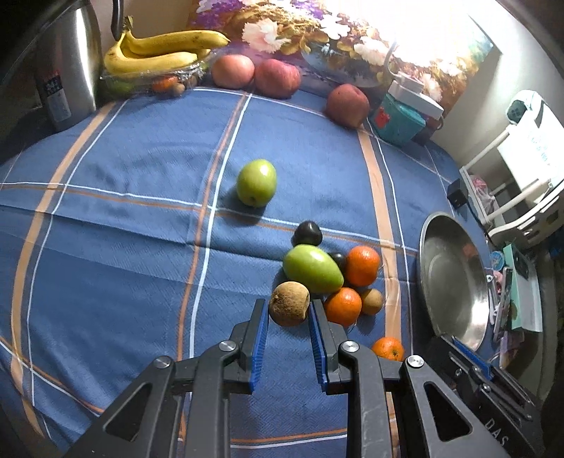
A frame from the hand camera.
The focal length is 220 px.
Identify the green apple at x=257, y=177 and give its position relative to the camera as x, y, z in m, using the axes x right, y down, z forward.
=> (-0.025, -0.064, 0.187)
